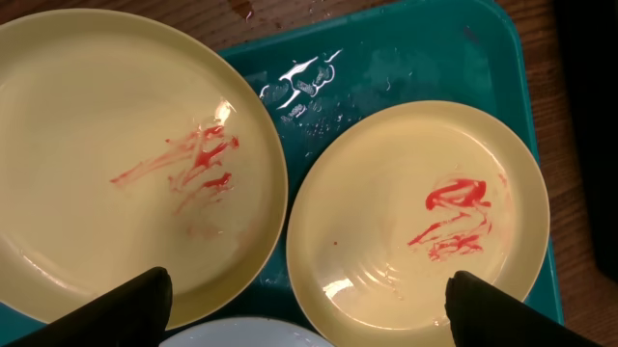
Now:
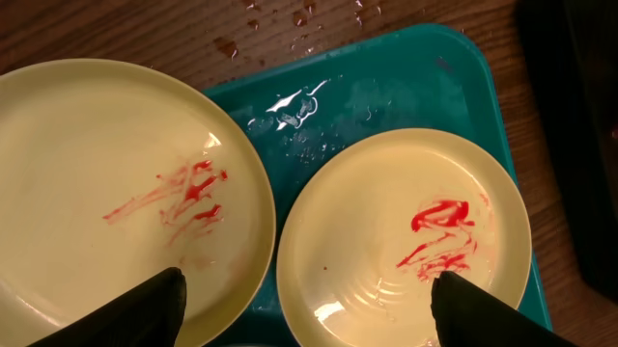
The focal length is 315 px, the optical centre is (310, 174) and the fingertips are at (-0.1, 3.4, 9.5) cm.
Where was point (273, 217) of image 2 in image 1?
[285, 188]
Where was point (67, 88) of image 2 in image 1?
[73, 41]
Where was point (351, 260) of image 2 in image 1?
[362, 236]
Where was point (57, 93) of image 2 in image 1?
[63, 46]
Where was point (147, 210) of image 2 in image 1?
[155, 175]
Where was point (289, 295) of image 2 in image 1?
[298, 269]
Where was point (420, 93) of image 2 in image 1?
[443, 65]
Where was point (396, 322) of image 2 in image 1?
[404, 300]
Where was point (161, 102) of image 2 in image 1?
[173, 62]
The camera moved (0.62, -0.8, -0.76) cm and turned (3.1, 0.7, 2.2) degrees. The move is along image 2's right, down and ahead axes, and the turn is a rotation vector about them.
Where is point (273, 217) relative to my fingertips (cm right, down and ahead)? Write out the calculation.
Match in image 1: (285, 188)
Lens distortion: small
Corrected for the turn = (285, 188) rotated by (-3.1, -0.7, -2.2) degrees = (282, 206)
Parallax in y = 206 - 217 = -11 px
Pixels from centre = 206 - 174 = 32 px
Depth = (focal length * move down - pixels from centre * move ahead) / parallax = (315 * (-0.8) - 32 * (-0.76)) / (-11) = (-252 - (-24.32)) / (-11) = -227.68 / (-11) = 20.7 cm
Right of the camera = (x - centre x) * depth / focal length = (273 - 310) * 20.7 / 315 = -2.4 cm
Down from the camera = (y - centre y) * depth / focal length = (217 - 174) * 20.7 / 315 = 2.8 cm
Offset = (right, down, depth) - fingertips = (-2.4, 2.8, 20.7) - (-0.1, 3.4, 9.5) = (-2.3, -0.6, 11.2) cm
Is that point where the fingertips would close? no
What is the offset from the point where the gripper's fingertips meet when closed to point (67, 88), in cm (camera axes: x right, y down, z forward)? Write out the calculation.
Match in image 1: (73, 41)
Lens distortion: small
Corrected for the turn = (73, 41) rotated by (-3.1, -0.7, -2.2) degrees = (67, 69)
Parallax in y = 69 - 88 = -19 px
Pixels from centre = 69 - 174 = -105 px
Depth = (focal length * move down - pixels from centre * move ahead) / parallax = (315 * (-0.8) - (-105) * (-0.76)) / (-19) = (-252 - 79.8) / (-19) = -331.8 / (-19) = 17.5 cm
Right of the camera: about -13.7 cm
Down from the camera: about -4.9 cm
Offset = (right, down, depth) - fingertips = (-13.7, -4.9, 17.5) - (-0.1, 3.4, 9.5) = (-13.6, -8.3, 8.0) cm
Is that point where the fingertips would close? no
